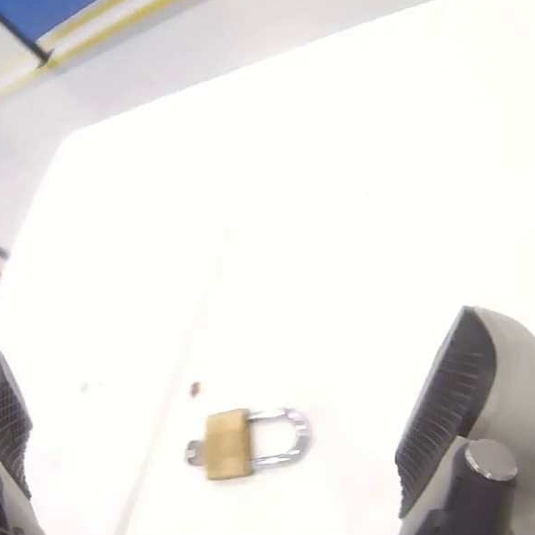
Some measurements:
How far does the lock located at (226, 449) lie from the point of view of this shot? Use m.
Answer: roughly 0.299 metres
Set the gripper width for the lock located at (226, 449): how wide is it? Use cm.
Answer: roughly 4.3 centimetres
